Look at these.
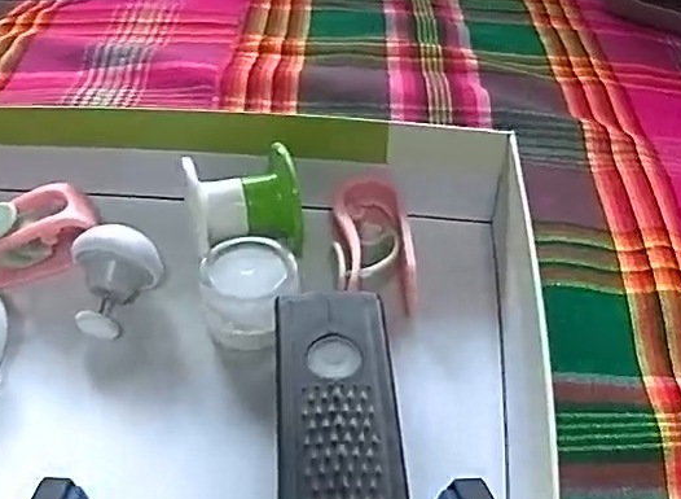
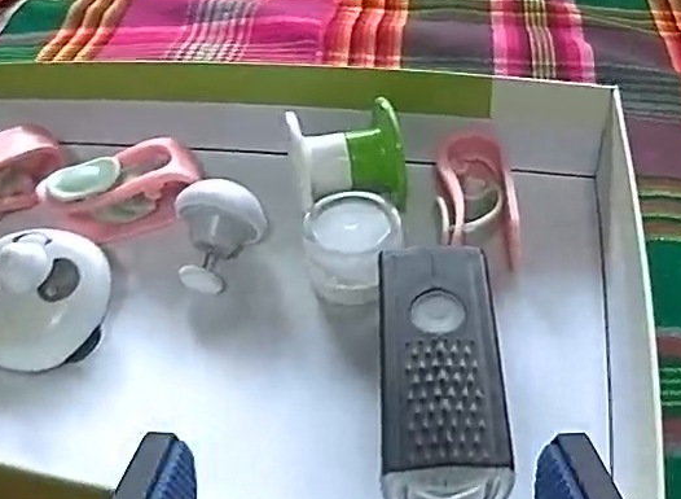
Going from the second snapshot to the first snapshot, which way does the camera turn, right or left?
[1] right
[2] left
[1] right
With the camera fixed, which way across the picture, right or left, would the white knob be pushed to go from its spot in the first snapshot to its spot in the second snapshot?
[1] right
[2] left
[1] right
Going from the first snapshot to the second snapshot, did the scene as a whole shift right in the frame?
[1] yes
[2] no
[1] yes
